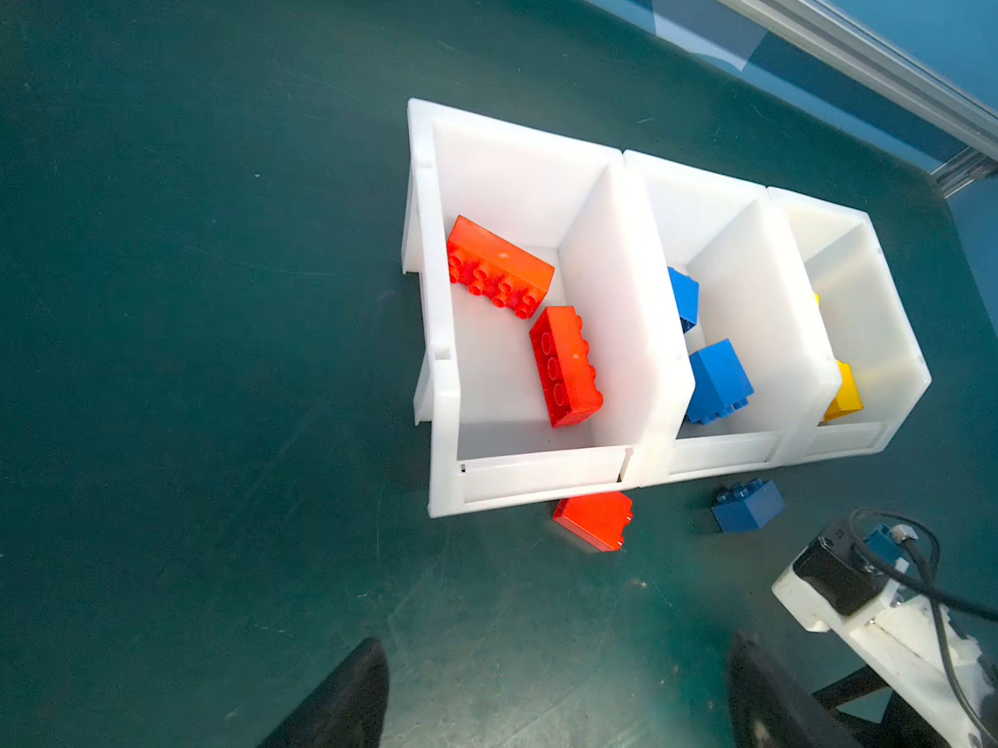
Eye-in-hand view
Prompt: If the arm carries something sideways from the red lego at 595,518 to the blue lego at 748,505, which direction does it move across the picture, left or right?
1: right
2: left
Response: 1

Prompt: To give the blue lego at 748,505 more sideways clearance from the red lego at 595,518, which way should the blue lego at 748,505 be slid in the image, right or left?
1: left
2: right
Response: 2

